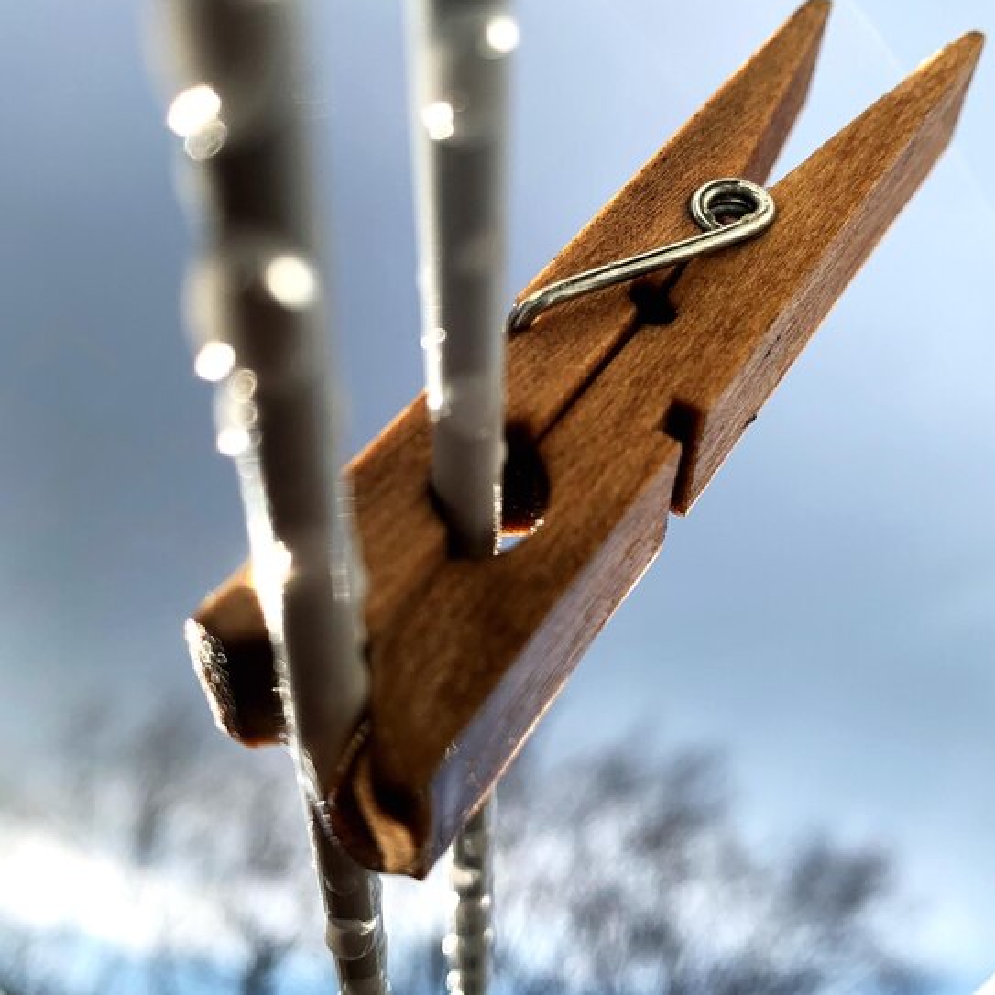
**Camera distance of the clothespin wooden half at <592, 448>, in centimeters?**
It's 12.3 centimeters away.

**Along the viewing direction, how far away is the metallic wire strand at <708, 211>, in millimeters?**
144 millimeters from the camera.

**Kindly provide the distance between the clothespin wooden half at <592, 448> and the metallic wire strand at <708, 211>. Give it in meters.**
0.029 meters or so.

